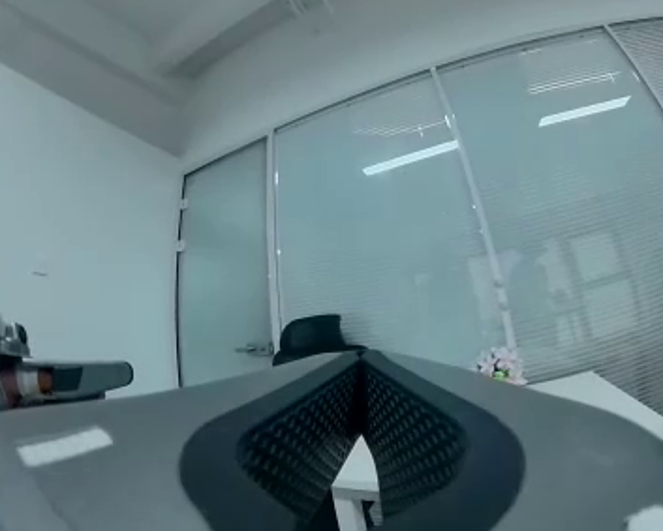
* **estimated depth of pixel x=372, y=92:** 1.43m
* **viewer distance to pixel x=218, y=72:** 2.22m
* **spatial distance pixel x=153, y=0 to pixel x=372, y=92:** 2.06m
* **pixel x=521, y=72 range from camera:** 1.03m
